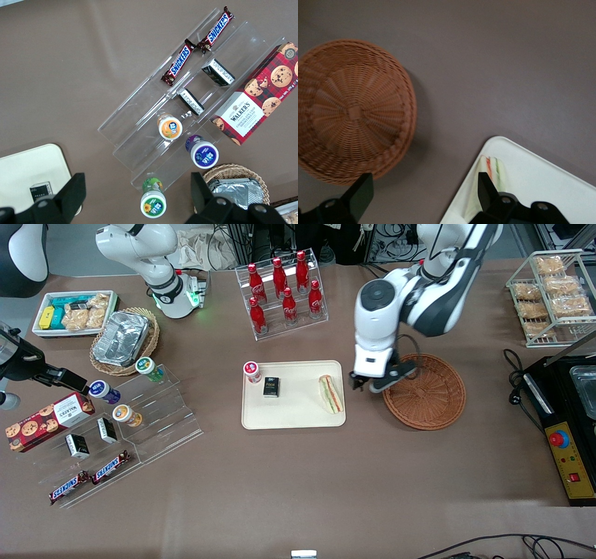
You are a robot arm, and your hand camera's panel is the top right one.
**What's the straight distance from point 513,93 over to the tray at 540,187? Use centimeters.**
20.5 cm

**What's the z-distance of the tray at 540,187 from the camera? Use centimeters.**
38.0 cm

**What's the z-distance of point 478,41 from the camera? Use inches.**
15.5 in

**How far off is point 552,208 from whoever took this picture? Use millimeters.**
94 mm

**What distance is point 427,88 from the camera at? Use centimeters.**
40.2 cm

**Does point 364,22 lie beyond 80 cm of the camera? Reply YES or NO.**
NO

